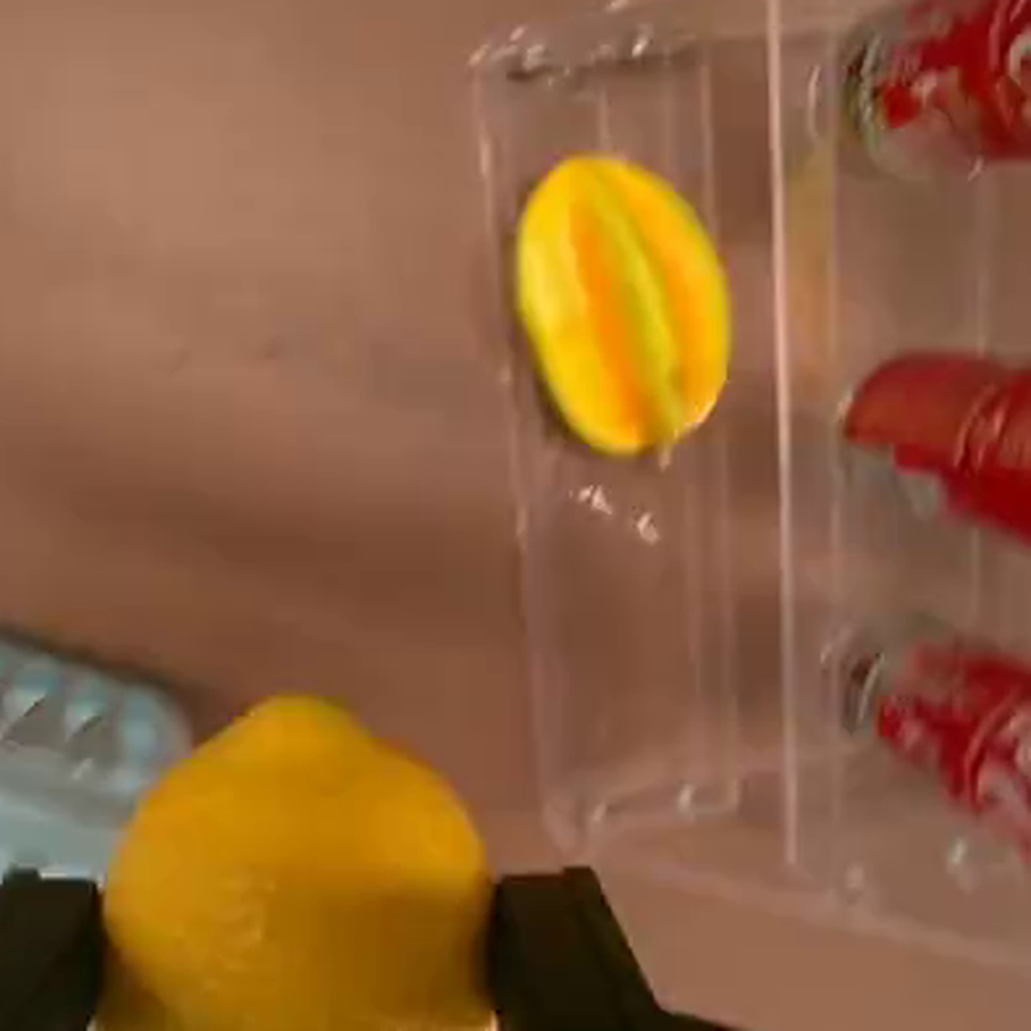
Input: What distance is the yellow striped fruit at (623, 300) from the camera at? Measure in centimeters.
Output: 33.6 cm
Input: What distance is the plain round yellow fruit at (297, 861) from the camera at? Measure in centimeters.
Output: 12.7 cm
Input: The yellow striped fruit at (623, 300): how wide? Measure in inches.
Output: 2.8 in
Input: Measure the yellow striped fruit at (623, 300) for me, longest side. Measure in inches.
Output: 4.0 in
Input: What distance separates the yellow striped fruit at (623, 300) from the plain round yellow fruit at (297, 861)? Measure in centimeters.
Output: 26.2 cm
